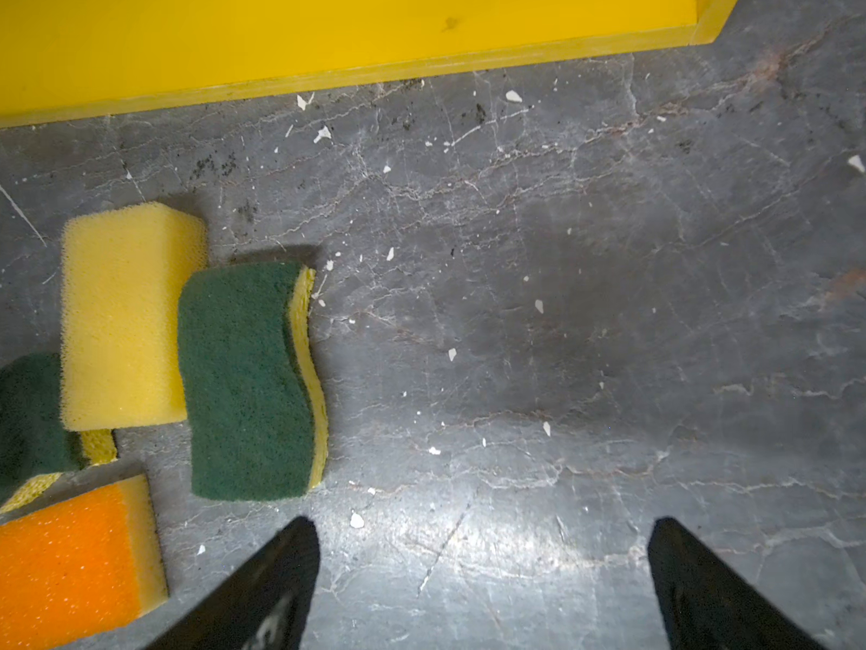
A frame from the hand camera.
<question>Which of the yellow sponge at pixel [134, 251] or the green sponge at pixel [256, 411] sits with a smaller gap to the image's upper border?
1. the yellow sponge
2. the green sponge</question>
<answer>1</answer>
<question>Counting pixel rows from the top of the image, which of the green sponge at pixel [256, 411] or the yellow sponge at pixel [134, 251] has the higher row index?
1. the yellow sponge
2. the green sponge</question>
<answer>2</answer>
